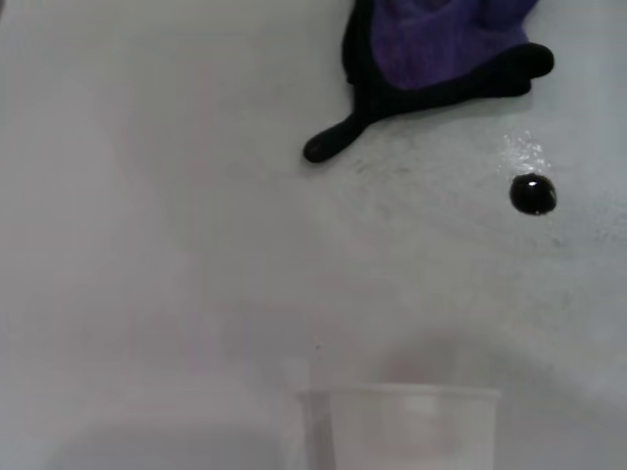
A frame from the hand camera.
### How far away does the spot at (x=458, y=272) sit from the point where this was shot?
It's roughly 32.0 centimeters from the lens.

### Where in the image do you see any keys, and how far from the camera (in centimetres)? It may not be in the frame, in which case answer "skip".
skip

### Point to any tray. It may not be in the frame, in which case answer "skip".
skip

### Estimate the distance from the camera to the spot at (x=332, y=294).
Maybe 32.1 centimeters.

